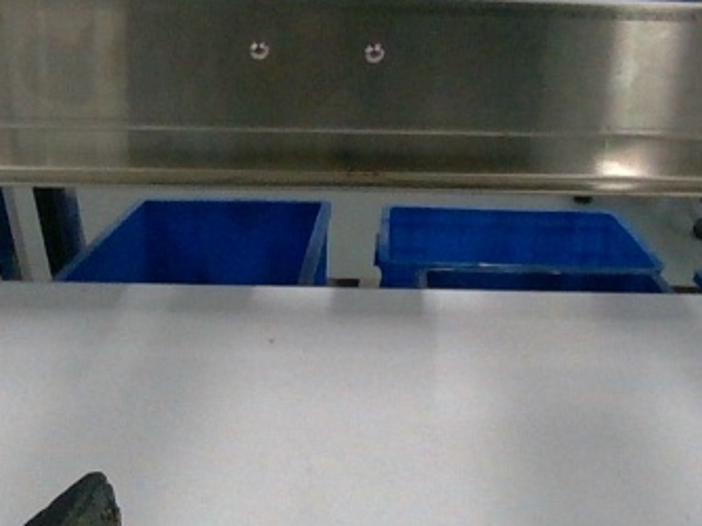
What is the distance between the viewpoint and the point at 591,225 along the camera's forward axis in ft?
4.864

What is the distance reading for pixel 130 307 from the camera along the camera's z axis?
516 millimetres

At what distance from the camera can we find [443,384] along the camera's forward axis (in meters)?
0.445

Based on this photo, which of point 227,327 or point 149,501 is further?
point 227,327

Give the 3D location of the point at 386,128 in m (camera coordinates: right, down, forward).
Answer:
(0.019, -0.070, 0.446)

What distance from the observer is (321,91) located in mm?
437

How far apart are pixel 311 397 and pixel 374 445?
50 millimetres

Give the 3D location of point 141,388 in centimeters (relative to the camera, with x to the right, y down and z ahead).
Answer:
(-10.8, 6.6, 44.4)

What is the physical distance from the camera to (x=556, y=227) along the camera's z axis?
4.934ft

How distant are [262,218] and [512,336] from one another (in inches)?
42.32

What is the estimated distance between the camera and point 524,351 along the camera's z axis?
472 mm

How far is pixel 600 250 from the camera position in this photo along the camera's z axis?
1.451 m

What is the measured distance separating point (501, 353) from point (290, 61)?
19.3 cm

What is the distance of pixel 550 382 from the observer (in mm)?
447

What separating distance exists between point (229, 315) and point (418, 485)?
0.585ft

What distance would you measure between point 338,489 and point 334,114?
0.190 meters

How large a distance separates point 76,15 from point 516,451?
298 millimetres

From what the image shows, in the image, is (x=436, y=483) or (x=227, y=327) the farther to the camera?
(x=227, y=327)

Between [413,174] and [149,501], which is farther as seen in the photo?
[413,174]

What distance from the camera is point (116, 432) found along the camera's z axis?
41.3cm

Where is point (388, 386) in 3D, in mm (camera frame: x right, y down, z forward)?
(20, 65, 443)
